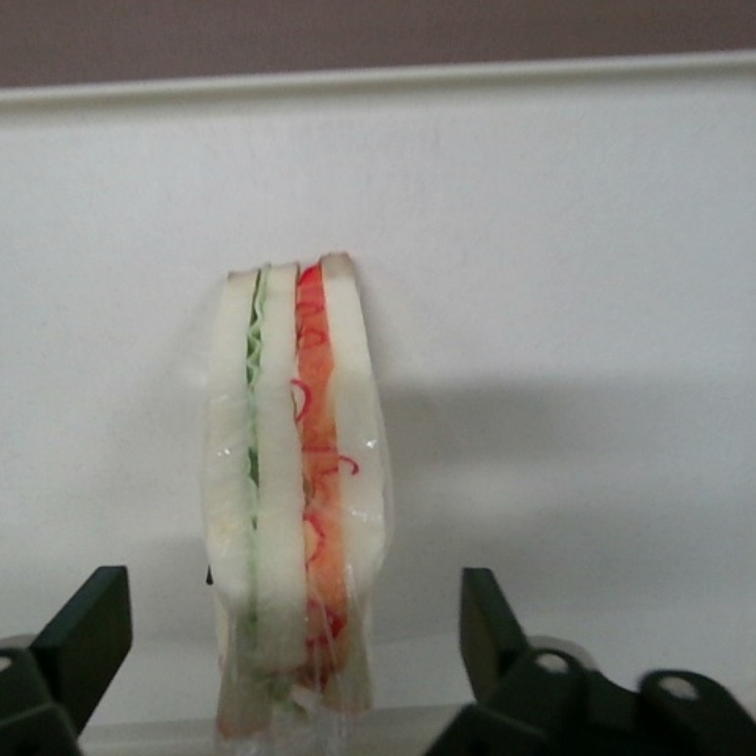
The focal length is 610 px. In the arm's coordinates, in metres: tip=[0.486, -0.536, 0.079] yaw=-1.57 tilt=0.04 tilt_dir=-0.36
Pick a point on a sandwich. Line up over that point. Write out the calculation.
Sandwich: at (294, 456)
Going straight down, the gripper lands at: (299, 581)
Error right in the image ≈ -0.001 m
Error up in the image ≈ 0.033 m
Image right, in the arm's axes = (cos(yaw), sin(yaw)) = (cos(-1.57), sin(-1.57)) = (0.001, -1.000)
Image up, in the arm's axes = (-sin(yaw), cos(yaw)) = (1.000, 0.001)
Move = error right × image right + error up × image up = -0.001 × (0.001, -1.000) + 0.033 × (1.000, 0.001) = (0.033, 0.001) m
New position = tip + move = (0.486, -0.536) + (0.033, 0.001) = (0.519, -0.535) m
Length of the move = √(0.033² + 0.001²) = 0.033 m
Lined up before the move (within 0.02 m)? 0.033 ≥ 0.02, so no
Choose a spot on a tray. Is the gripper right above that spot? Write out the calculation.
Tray: at (594, 314)
Going straight down, the gripper lands at: (299, 581)
Error right in the image ≈ 0.108 m
Error up in the image ≈ 0.069 m
Image right, in the arm's axes = (cos(yaw), sin(yaw)) = (cos(-1.57), sin(-1.57)) = (0.001, -1.000)
Image up, in the arm's axes = (-sin(yaw), cos(yaw)) = (1.000, 0.001)
Move = error right × image right + error up × image up = 0.108 × (0.001, -1.000) + 0.069 × (1.000, 0.001) = (0.069, -0.108) m
New position = tip + move = (0.486, -0.536) + (0.069, -0.108) = (0.555, -0.644) m
Length of the move = √(0.069² + (-0.108)²) = 0.128 m
Lined up (within 0.02 m)? 0.128 ≥ 0.02, so no
